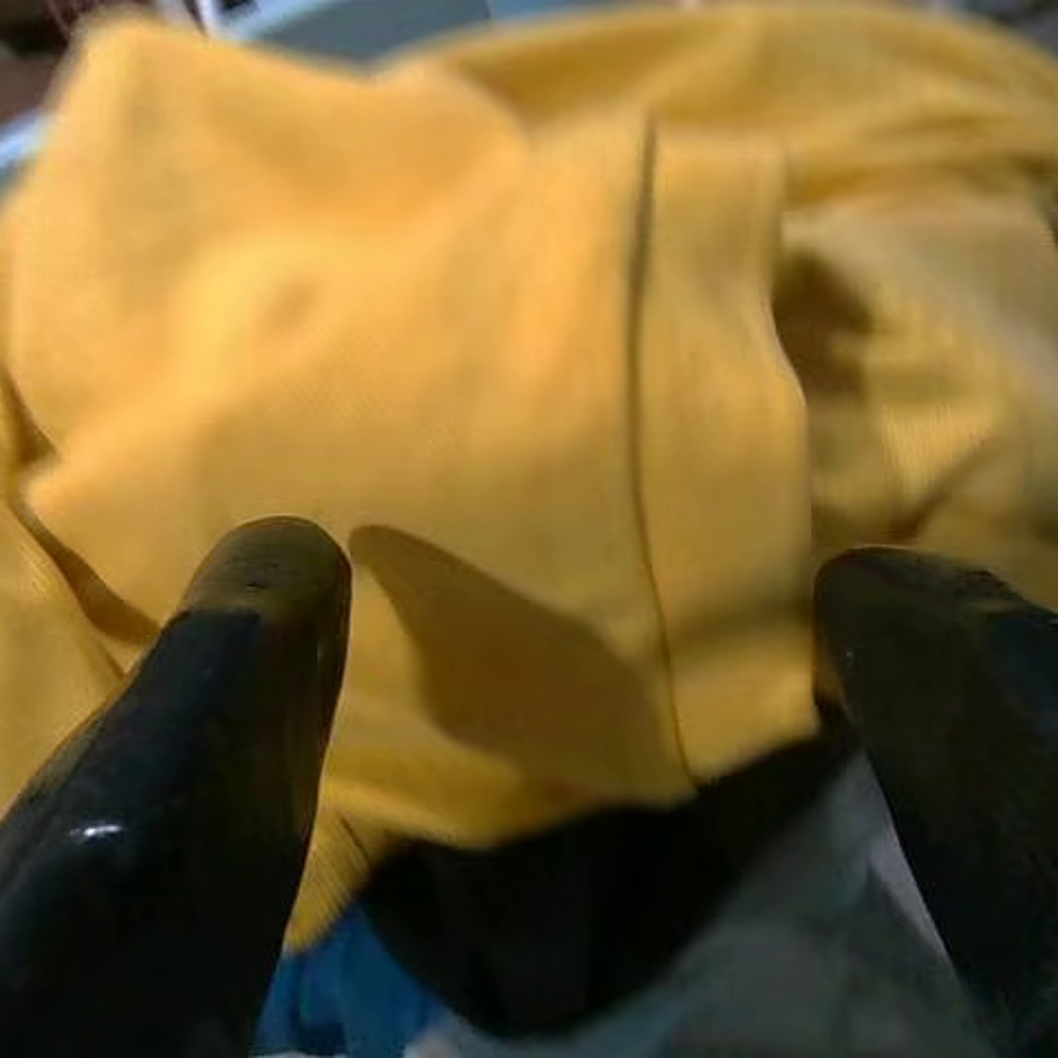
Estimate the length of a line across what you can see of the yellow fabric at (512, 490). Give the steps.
Real size ≈ 12.8 cm
Endpoints: (352, 72), (631, 801)
Apparent size = √((631 − 352)² + (801 − 72)²) = 781 px
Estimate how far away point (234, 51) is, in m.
0.150
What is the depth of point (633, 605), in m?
0.116
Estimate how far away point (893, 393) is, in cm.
15.5
